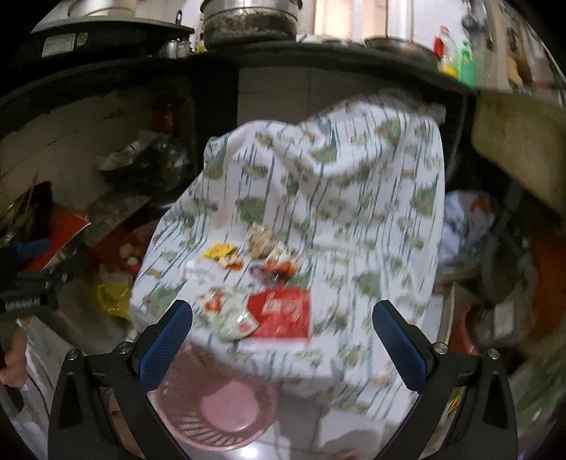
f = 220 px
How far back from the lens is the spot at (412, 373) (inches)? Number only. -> 2.4
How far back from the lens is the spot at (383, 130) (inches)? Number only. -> 14.9
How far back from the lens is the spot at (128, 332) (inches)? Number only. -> 20.8
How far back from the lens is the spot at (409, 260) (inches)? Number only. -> 18.1
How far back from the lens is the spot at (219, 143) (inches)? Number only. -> 14.9
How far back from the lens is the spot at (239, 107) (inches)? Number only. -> 30.1
